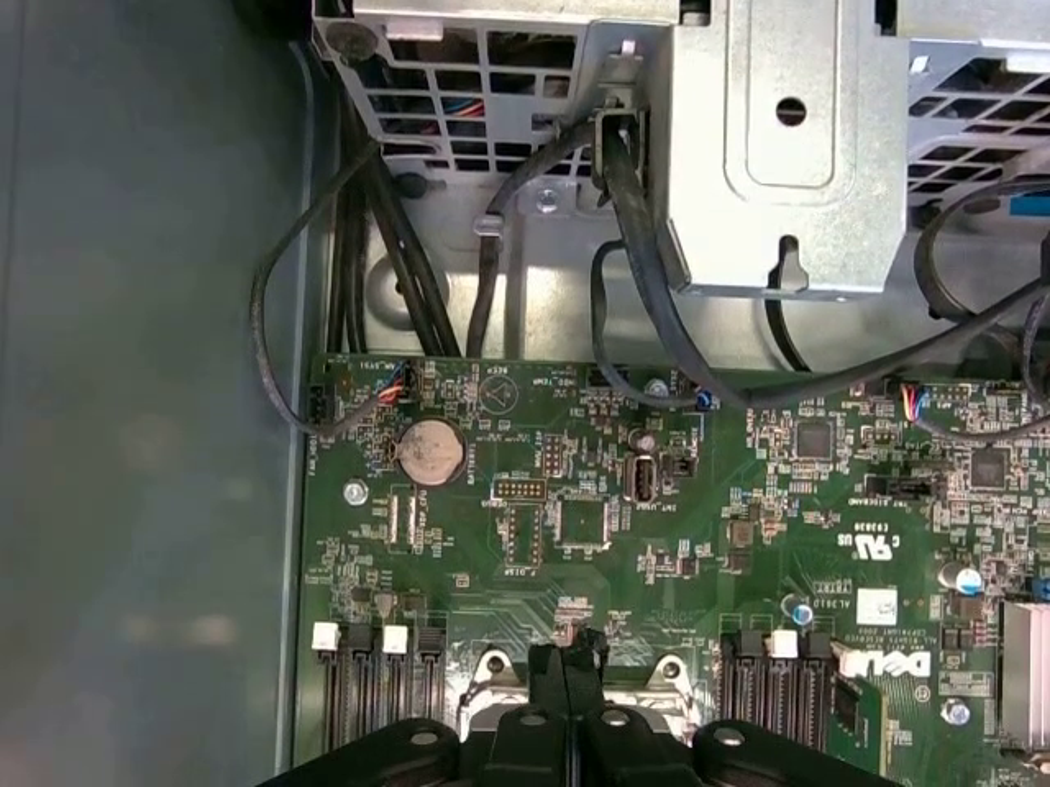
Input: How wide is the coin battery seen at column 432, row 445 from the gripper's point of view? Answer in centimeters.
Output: 2.1 centimeters
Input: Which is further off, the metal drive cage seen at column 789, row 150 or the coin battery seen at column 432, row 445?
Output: the coin battery
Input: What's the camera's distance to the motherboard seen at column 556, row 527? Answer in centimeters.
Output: 20.8 centimeters
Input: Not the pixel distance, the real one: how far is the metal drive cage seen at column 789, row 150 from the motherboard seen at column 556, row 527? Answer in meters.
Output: 0.128 meters
